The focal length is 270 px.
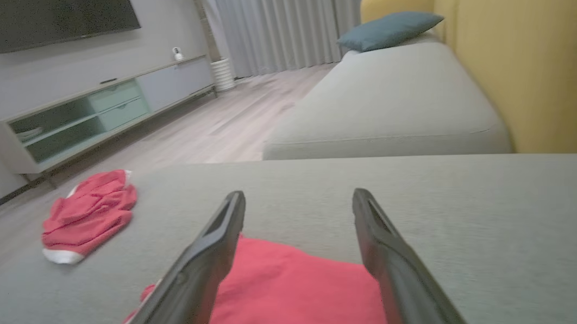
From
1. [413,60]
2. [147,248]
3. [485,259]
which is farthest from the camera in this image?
[413,60]

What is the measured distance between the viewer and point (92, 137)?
206.4cm

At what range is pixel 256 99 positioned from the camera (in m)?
2.73

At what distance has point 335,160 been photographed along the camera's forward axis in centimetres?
46.2

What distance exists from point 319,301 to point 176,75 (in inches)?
116.74

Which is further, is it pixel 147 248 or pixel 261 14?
pixel 261 14

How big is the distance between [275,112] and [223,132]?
1.469 feet

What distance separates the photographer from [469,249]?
8.76 inches

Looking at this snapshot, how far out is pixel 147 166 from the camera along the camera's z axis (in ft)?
5.72

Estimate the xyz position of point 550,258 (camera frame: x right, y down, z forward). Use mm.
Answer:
(211, 77, 198)

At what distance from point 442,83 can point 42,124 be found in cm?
235.8

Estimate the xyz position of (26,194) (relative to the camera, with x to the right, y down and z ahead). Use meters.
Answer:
(-1.859, 0.225, 1.861)

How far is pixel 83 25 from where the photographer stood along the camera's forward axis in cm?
222.4

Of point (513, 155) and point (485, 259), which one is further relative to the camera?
point (513, 155)

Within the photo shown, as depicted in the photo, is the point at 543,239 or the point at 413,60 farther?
the point at 413,60

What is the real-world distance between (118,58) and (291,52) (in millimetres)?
2150

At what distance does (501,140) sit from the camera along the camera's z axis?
515 millimetres

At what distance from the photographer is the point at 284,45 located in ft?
12.62

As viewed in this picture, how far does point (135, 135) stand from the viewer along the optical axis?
2559 millimetres

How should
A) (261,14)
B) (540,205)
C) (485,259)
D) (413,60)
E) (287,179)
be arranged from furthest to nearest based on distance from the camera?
(261,14) > (413,60) > (287,179) > (540,205) > (485,259)

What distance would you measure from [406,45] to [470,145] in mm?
1127

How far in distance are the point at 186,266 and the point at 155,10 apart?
3635 millimetres

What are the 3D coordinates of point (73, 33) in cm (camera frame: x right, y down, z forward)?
(-170.7, -102.4, 215.6)
